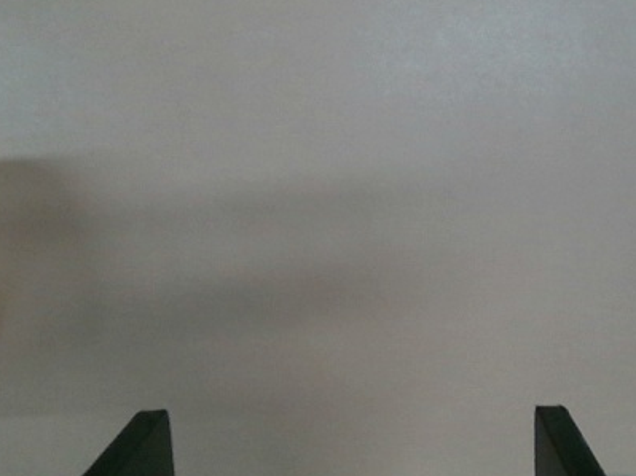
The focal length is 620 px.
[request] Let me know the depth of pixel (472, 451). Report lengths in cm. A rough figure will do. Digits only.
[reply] 64
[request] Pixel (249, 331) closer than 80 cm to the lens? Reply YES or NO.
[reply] YES
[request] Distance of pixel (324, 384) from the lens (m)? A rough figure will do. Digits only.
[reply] 0.64
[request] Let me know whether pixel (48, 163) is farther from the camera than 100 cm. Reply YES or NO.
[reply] NO
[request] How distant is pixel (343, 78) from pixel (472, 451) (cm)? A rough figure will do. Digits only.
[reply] 40
